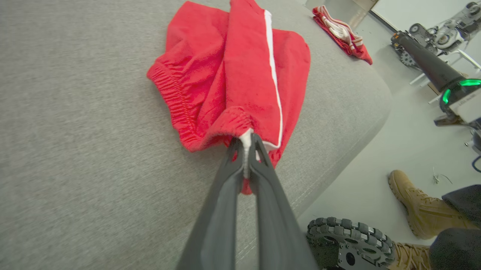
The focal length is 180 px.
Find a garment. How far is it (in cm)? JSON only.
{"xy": [244, 75], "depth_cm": 17.5}
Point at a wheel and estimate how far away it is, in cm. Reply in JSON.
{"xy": [349, 243], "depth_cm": 41.7}
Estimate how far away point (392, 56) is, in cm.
211.8
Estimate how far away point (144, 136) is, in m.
0.155
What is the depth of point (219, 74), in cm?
18.7
